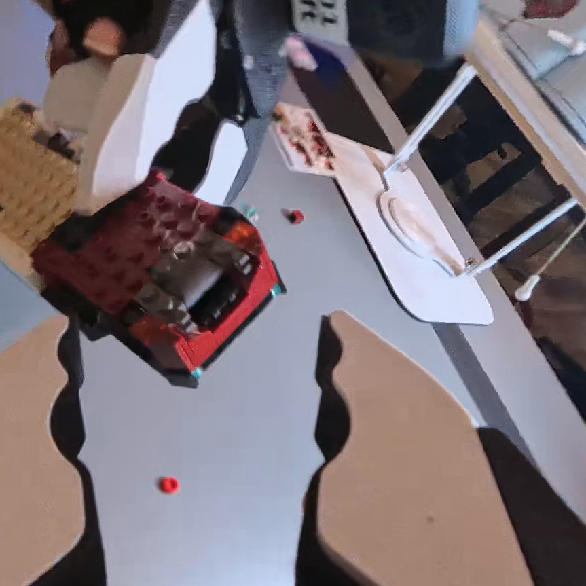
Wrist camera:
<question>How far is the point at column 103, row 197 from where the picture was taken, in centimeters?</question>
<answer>around 17.5 centimeters</answer>
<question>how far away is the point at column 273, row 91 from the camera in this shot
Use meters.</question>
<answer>around 0.272 meters</answer>
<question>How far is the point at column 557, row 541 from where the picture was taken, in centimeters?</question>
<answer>around 7.6 centimeters</answer>
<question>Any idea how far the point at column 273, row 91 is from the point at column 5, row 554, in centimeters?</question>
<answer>around 24.7 centimeters</answer>
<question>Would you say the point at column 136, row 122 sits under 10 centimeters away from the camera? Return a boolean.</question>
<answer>false</answer>
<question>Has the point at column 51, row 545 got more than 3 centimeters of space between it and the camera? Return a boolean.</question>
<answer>true</answer>
